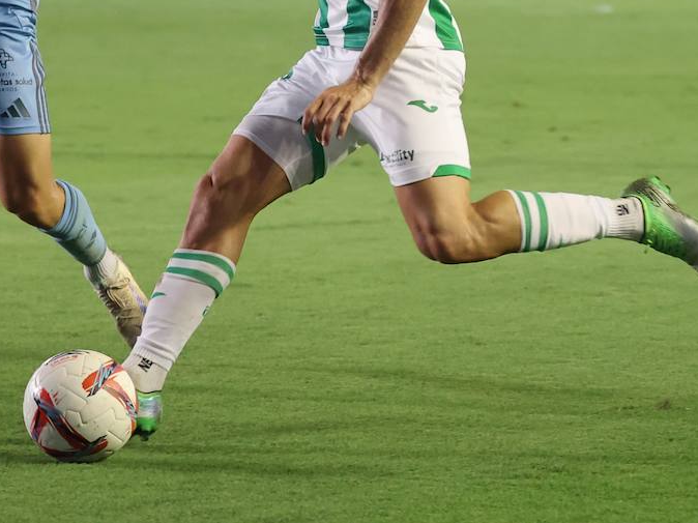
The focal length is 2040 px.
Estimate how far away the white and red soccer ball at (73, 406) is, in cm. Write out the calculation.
Edge pixels: (22, 406), (136, 406)
Real size ≈ 30.6 cm
Size in the image = 136 - 22 = 114 px
Distance from the camera = focal length * real size / size in the image = 2040 * 30.6 / 114 = 547.6 cm
